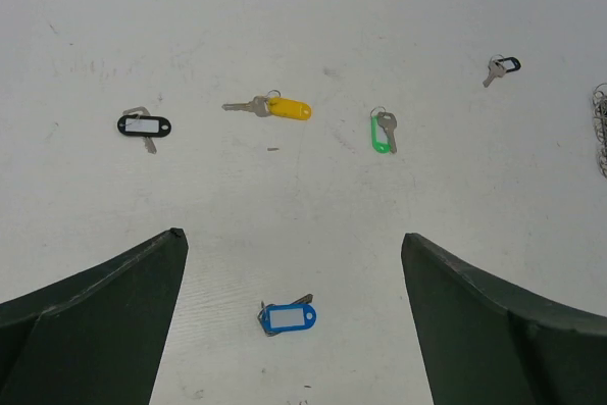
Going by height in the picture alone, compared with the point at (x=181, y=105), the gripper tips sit lower.
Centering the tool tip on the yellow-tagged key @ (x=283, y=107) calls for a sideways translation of 0.9 in left.
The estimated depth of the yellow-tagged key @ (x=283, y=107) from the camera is 17.1 in.
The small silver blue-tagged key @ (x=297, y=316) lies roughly 8.6 in from the fingertips.
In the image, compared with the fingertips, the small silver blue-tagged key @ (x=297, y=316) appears lower.
